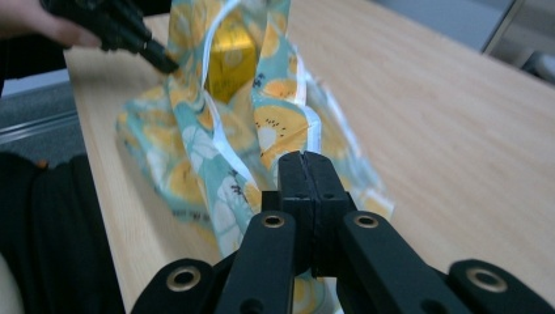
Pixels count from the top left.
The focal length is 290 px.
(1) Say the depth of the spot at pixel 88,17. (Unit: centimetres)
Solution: 28.1cm
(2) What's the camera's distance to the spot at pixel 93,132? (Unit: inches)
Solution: 11.9in
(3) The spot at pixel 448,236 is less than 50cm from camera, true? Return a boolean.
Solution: true
